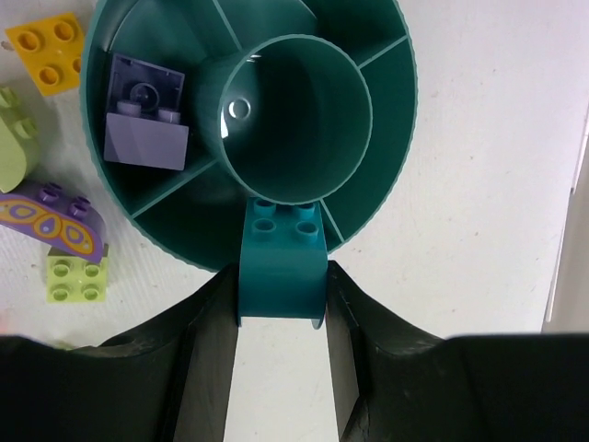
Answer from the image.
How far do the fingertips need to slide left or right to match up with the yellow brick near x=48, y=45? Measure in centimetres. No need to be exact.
12 centimetres to the left.
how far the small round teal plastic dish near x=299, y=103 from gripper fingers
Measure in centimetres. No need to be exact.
It's 9 centimetres.
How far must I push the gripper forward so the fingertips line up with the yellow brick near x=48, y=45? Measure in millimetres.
Around 99 millimetres forward.
